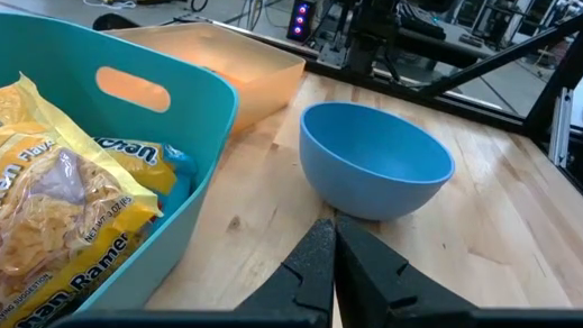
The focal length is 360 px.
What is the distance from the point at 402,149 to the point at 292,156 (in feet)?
0.403

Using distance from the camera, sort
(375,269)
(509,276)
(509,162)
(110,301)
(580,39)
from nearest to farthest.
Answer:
(375,269) < (110,301) < (509,276) < (509,162) < (580,39)

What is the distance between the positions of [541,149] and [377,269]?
736 mm

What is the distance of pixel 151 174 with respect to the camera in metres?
0.241

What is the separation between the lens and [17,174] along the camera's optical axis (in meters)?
0.181

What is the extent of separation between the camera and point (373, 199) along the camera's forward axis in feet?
0.978

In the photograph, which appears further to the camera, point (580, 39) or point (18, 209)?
point (580, 39)

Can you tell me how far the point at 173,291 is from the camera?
0.236 meters

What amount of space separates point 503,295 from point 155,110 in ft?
1.052

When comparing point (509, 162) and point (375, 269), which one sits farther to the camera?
point (509, 162)

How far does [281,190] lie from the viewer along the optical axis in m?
0.359

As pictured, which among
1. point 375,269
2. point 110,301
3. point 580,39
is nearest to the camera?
point 375,269

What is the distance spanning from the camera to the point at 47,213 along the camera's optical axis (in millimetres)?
175

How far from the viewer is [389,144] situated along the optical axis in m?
0.408

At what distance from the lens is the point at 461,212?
1.315 feet

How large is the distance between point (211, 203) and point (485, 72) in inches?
23.28

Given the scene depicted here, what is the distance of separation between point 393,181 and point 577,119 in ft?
2.405

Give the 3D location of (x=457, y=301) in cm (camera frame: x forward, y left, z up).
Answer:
(5.9, -2.8, -2.3)

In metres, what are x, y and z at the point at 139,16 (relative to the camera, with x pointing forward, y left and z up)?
(3.632, 1.500, 1.463)

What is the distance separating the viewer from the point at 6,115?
0.665 ft

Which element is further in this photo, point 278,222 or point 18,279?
point 278,222

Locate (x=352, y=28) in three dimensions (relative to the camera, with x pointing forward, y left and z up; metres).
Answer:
(0.671, -0.112, 0.250)

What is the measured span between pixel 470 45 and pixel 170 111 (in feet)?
3.763
